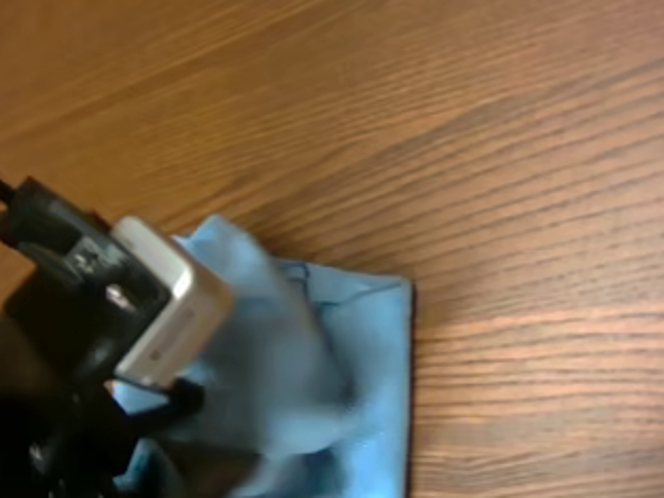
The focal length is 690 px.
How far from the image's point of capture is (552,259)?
36.6 centimetres

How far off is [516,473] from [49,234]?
0.264 metres

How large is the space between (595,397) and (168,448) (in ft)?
0.712

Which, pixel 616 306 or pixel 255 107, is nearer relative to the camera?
pixel 616 306

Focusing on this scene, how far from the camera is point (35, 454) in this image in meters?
0.214

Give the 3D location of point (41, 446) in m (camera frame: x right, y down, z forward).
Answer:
(-0.093, 0.063, 0.215)

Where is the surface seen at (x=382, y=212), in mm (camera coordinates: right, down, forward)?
(30, -21, 413)

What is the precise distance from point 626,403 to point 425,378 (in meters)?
0.106

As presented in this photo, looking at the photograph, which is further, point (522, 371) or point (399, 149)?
point (399, 149)

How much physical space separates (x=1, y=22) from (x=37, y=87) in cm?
8.2

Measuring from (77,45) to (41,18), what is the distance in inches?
2.12

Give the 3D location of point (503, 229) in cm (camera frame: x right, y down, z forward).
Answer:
(9.4, -1.0, 37.9)

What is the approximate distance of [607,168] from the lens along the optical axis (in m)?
0.359

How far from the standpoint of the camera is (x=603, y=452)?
13.43 inches

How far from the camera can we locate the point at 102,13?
542 millimetres

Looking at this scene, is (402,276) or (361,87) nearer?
(402,276)

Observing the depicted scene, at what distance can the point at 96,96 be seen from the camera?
21.01 inches

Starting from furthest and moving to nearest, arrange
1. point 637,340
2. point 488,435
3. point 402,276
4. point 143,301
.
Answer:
point 402,276, point 488,435, point 637,340, point 143,301

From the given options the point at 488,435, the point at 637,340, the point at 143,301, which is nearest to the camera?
the point at 143,301

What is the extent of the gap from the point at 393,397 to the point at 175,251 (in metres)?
0.202

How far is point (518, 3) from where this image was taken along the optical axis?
0.392 meters

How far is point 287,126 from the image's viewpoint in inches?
17.76

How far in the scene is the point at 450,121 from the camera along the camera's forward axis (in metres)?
0.401
